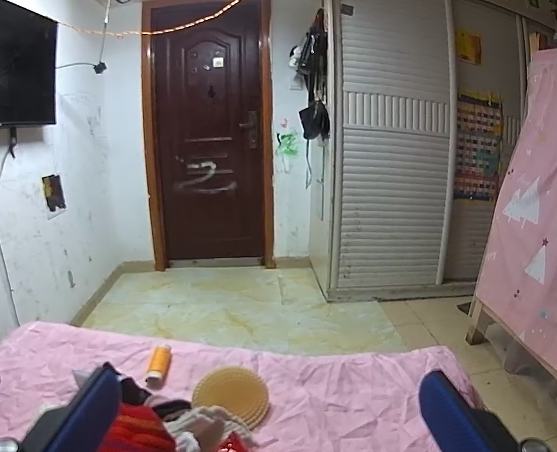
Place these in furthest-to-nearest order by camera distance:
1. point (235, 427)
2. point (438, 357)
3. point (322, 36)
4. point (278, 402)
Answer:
1. point (322, 36)
2. point (438, 357)
3. point (278, 402)
4. point (235, 427)

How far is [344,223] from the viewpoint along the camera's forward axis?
203.9cm

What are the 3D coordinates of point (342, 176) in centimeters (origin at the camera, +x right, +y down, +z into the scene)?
(35.2, -27.8, 196.6)

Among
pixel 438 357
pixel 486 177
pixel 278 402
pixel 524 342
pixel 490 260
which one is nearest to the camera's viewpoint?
pixel 278 402

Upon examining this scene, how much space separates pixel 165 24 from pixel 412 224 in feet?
7.080

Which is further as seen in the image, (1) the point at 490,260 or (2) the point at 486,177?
(2) the point at 486,177

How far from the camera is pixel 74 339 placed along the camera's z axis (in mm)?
396

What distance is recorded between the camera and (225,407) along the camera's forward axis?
280mm

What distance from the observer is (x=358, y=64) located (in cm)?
182.0

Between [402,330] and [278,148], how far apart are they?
1.457 m

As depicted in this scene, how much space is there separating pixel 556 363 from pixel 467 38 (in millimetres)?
1892

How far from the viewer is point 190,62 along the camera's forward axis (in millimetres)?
2359

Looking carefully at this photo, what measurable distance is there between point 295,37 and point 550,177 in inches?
72.58

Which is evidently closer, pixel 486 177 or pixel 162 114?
pixel 486 177

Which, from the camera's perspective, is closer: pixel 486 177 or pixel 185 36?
pixel 486 177

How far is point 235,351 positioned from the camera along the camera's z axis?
388mm

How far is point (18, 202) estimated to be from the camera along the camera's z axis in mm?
1299

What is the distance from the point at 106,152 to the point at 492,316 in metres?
2.615

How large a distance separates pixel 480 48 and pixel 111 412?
8.310 feet

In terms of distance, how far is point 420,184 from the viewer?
6.580 feet

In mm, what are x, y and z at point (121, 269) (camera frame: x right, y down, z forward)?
(-1202, 312, 2588)

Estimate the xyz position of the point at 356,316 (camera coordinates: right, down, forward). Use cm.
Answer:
(44.6, 50.4, 198.0)

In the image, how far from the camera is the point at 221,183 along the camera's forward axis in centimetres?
258.4
